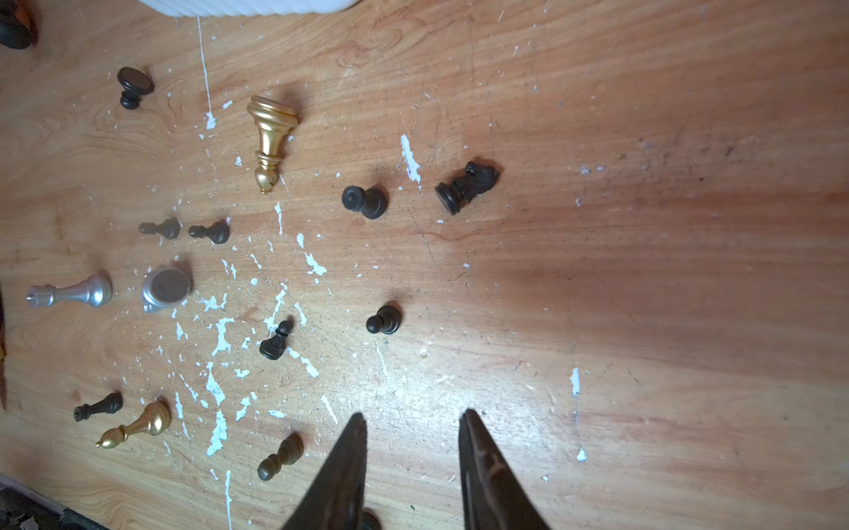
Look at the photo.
**To pass between the small black pawn at (367,201) and the gold pawn at (154,420) without going around either, which side of the gold pawn at (154,420) should the fingers skim past, left or right?
A: left
B: right**
B

**If the gold pawn at (154,420) were dragged vertically to the bottom of the photo, would the bottom-left quarter contain it?
A: no
B: yes**
B

**To focus on the gold pawn at (154,420) instead of the small black pawn at (367,201), should a photographer set the lens nearer or farther?
A: farther
B: nearer**
A

